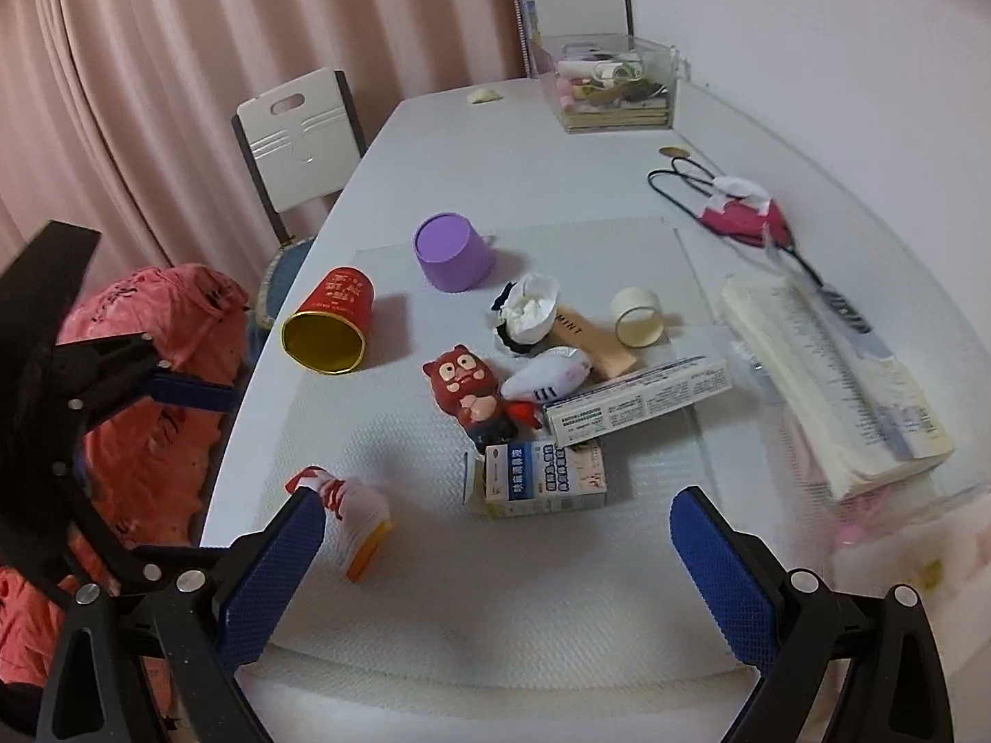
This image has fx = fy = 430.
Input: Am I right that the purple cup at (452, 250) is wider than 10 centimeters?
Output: No.
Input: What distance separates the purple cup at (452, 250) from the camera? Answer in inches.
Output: 13.7 inches.
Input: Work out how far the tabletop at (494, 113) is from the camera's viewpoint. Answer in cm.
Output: 77.0 centimeters.
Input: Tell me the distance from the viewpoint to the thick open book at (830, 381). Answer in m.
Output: 0.213 meters.
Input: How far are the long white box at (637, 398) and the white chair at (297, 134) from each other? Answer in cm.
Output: 121.3 centimeters.
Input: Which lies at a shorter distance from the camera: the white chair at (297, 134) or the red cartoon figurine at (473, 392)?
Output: The red cartoon figurine.
